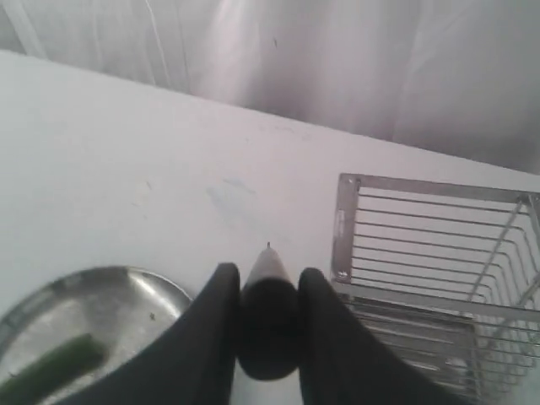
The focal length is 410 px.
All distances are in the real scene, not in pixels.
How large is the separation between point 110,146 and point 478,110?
1.860 feet

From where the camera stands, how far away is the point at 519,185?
597 millimetres

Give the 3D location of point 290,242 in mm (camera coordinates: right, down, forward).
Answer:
(29, 77, 548)

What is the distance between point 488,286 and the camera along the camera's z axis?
1.608ft

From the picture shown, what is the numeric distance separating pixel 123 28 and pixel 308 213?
47.9 cm

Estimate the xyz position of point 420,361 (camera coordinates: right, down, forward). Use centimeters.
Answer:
(15.9, 18.6, 44.1)

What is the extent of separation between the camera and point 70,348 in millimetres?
448

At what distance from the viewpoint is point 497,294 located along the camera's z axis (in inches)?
19.09

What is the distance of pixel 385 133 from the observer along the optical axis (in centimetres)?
69.9

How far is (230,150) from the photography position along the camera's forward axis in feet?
2.178

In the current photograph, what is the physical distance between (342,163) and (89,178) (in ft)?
1.270

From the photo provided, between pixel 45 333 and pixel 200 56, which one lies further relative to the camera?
pixel 200 56

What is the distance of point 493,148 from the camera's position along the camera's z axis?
642 millimetres

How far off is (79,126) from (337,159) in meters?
0.439

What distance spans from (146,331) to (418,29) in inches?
19.63

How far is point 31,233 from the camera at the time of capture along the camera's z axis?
0.577m

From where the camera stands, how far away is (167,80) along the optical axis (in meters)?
0.803

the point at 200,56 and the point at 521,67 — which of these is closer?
the point at 521,67

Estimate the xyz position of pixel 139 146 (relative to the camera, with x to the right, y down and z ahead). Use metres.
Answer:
(-0.210, -0.062, 0.678)

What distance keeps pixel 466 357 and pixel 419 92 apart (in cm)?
36.4

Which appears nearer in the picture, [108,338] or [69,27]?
[108,338]
